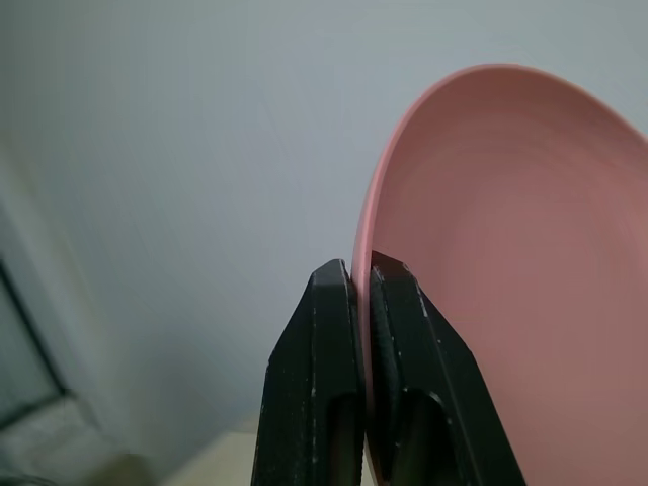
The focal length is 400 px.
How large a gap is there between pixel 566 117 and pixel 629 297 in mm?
79

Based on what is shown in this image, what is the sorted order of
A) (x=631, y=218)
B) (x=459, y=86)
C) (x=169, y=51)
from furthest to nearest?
(x=169, y=51), (x=631, y=218), (x=459, y=86)

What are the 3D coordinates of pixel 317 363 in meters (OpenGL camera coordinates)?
(0.000, -0.019, -0.062)

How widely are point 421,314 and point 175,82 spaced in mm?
909

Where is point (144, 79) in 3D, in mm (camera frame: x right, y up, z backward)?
(-387, 361, -871)

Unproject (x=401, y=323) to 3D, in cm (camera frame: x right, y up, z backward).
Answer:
(1.4, -1.4, -6.8)

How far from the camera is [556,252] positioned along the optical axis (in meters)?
0.153

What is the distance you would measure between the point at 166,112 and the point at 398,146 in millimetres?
882

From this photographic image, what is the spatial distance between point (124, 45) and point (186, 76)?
7.10 inches

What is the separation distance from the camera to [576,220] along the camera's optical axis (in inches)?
6.54

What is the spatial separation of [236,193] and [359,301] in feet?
2.584

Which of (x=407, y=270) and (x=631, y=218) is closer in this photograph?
(x=407, y=270)

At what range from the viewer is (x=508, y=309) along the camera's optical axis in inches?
5.21

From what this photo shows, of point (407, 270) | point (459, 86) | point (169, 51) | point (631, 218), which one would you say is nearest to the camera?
point (407, 270)

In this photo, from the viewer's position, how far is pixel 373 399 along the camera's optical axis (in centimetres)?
7.1

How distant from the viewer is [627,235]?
6.76 inches

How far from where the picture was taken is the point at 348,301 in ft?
0.238

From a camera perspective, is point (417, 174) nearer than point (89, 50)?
Yes

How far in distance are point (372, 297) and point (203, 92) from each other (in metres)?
0.850

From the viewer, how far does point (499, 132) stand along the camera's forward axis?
0.151 metres

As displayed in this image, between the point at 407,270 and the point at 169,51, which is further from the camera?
the point at 169,51

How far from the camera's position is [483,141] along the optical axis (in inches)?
5.81

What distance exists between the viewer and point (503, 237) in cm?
14.3
